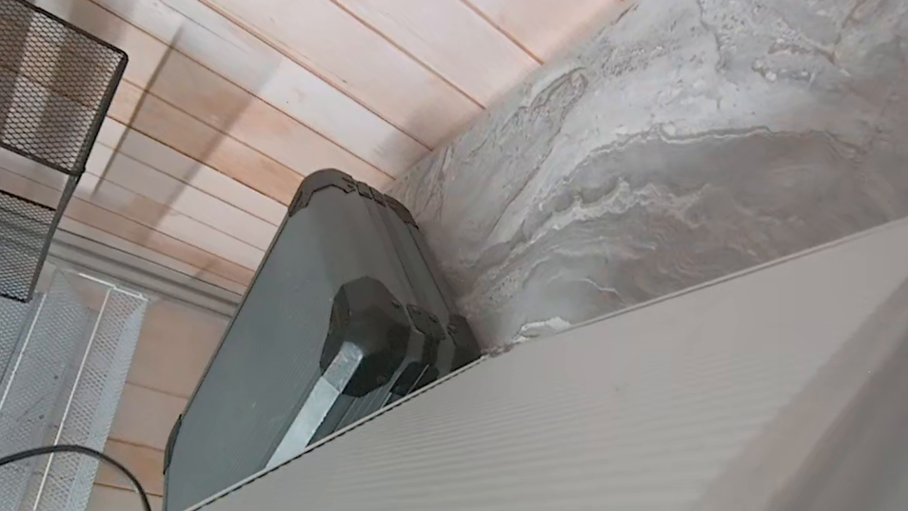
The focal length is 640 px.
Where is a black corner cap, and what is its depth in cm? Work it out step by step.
Location: (372, 321)
Edge pixels: (327, 328), (409, 347)
Size in pixels = √((409 − 327)² + (347 − 328)²) = 84 px
Physical size ≈ 4.9 cm
Depth = focal length × physical size / size in pixels = 640 × 4.9 / 84 = 37.3 cm
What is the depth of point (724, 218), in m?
0.304
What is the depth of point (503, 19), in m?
0.477
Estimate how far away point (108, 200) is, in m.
0.752
